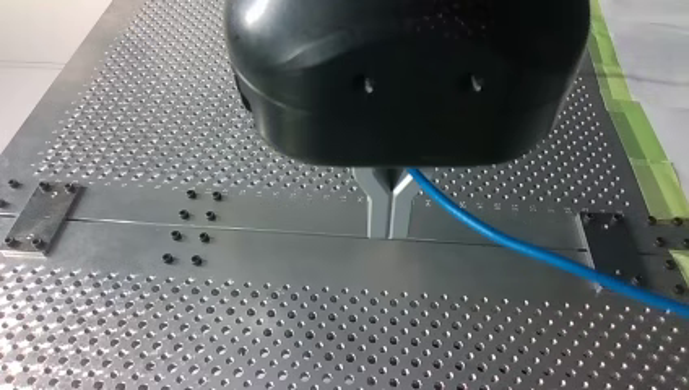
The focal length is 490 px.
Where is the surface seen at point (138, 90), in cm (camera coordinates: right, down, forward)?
(-29.9, -17.0, 70.2)

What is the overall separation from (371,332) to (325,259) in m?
0.09

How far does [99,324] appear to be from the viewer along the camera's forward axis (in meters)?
0.48

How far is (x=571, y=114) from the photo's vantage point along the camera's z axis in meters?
0.68

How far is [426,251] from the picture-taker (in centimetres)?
53.2

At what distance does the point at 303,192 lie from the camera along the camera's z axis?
1.913 feet

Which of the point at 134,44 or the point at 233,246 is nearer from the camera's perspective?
the point at 233,246

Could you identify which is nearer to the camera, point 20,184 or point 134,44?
point 20,184

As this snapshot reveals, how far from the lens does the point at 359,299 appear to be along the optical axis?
1.620 ft

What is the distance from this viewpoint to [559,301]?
1.624ft

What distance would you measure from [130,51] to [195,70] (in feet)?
0.39

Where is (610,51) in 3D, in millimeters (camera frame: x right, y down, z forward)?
(408, -250, 778)

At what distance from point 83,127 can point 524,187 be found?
566 millimetres

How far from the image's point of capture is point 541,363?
45.4cm

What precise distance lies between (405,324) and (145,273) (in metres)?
0.27

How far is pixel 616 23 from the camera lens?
32.87 inches

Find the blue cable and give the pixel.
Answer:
[520,244]

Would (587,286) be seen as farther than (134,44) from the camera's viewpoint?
No
